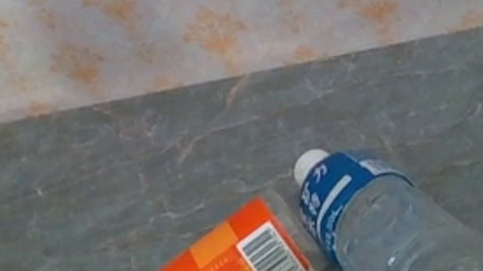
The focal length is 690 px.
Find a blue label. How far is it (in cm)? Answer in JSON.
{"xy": [333, 184], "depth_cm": 39.8}
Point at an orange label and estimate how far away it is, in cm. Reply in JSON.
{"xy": [247, 264], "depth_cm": 38.6}
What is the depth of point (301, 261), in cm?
38.9
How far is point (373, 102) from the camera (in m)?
0.521
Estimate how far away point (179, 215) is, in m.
0.511
